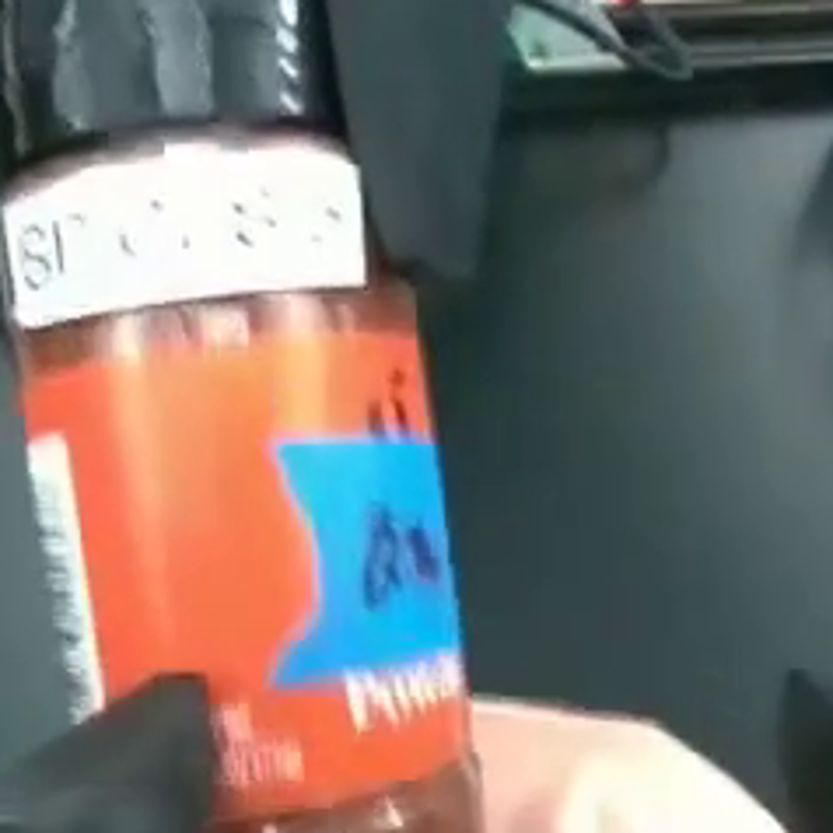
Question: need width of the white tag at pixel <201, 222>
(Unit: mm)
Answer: 14 mm

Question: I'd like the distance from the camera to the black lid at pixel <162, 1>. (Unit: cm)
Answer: 10.9 cm

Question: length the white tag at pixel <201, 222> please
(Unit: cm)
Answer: 3.6 cm

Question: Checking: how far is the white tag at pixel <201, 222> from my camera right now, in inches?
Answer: 4.3 in

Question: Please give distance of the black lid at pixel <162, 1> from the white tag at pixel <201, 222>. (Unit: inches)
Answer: 0.9 in

